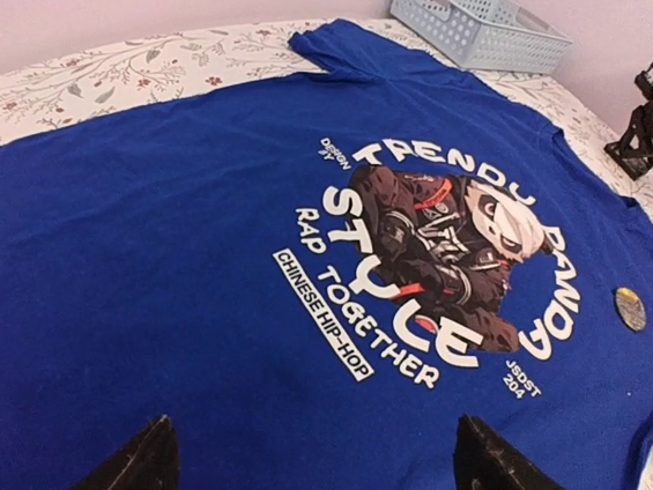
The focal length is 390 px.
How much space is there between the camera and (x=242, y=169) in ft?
0.924

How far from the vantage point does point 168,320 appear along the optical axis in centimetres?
20.0

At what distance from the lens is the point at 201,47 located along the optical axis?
15.60 inches

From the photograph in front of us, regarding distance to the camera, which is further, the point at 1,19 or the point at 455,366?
the point at 1,19

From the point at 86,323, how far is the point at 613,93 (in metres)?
0.830

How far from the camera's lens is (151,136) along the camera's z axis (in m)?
0.286

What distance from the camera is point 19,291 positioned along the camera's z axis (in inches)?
7.23

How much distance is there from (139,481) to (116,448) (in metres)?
0.114

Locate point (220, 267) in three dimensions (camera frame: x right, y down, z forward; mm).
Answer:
(-63, 13, 228)

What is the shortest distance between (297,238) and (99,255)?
12.6 centimetres

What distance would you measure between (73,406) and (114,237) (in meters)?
0.108

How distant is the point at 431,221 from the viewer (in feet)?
0.949

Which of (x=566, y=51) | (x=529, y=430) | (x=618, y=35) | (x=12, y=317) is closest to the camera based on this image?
(x=12, y=317)

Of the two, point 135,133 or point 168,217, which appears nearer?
point 168,217

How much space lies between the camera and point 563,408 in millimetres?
212

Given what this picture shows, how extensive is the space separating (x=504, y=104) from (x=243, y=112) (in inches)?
12.83

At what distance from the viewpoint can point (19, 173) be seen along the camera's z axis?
235 millimetres

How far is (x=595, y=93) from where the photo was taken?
593mm

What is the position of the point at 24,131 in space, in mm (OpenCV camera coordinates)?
(-265, -100, 266)

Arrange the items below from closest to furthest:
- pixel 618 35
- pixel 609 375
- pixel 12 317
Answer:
pixel 12 317 < pixel 609 375 < pixel 618 35

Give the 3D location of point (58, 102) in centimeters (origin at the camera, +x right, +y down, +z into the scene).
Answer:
(-25.4, -13.5, 29.7)

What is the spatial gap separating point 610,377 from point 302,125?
1.065 feet

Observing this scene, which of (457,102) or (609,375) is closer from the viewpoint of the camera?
(609,375)
